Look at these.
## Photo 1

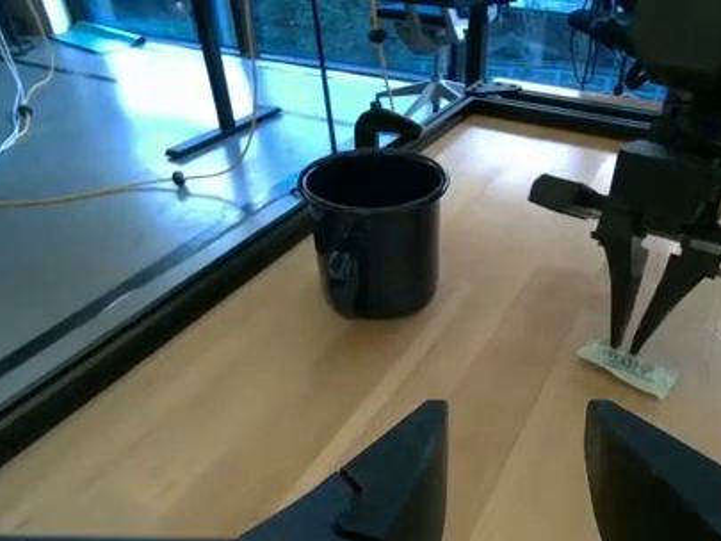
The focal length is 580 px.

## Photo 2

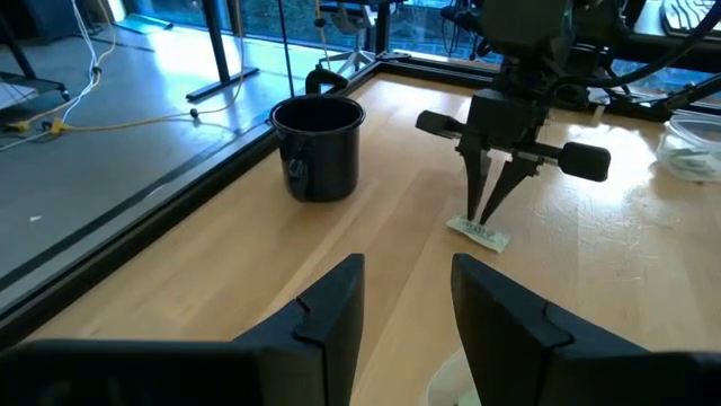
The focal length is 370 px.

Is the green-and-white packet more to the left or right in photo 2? right
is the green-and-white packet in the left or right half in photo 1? right
